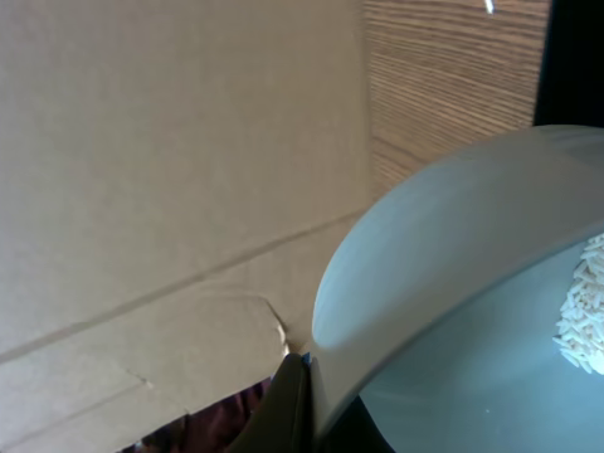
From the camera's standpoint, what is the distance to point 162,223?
28.8cm

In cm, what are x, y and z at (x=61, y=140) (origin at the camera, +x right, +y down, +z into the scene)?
(-13.8, -5.0, 23.7)

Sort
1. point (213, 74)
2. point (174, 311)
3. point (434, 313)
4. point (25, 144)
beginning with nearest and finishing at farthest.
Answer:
point (434, 313), point (25, 144), point (213, 74), point (174, 311)

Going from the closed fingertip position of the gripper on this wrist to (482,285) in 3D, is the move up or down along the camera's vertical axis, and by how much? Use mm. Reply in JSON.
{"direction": "up", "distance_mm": 25}

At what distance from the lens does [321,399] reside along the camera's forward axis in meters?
0.069

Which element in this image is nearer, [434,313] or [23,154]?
[434,313]

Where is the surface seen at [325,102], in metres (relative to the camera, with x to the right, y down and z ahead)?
(0.017, -0.091, 0.301)

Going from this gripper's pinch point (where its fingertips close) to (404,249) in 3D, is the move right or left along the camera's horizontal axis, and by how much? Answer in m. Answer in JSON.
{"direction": "right", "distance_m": 0.019}

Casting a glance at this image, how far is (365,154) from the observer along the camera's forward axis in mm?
339

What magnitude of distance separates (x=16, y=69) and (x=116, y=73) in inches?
1.85

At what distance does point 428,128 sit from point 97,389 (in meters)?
0.317

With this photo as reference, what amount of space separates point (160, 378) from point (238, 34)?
0.912 ft

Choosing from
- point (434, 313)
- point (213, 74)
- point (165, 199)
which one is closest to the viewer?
point (434, 313)

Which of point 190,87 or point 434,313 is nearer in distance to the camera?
point 434,313

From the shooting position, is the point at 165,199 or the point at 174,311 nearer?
the point at 165,199

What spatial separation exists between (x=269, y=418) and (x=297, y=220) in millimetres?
279

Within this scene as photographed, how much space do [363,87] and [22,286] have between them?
0.887 feet

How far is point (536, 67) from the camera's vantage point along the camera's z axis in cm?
17.8

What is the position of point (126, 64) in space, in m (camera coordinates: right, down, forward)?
(-0.100, -0.092, 0.234)

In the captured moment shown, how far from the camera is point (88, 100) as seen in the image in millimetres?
234

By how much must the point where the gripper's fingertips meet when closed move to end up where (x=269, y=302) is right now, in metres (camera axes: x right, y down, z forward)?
(-0.030, 0.034, 0.273)

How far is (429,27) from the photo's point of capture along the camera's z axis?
0.747 feet

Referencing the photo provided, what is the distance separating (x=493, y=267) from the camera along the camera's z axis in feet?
0.203

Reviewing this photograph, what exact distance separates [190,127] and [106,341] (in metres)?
0.174

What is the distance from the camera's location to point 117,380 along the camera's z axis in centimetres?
33.1

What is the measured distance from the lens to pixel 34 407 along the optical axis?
12.13 inches

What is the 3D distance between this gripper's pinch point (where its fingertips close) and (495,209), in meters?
0.055
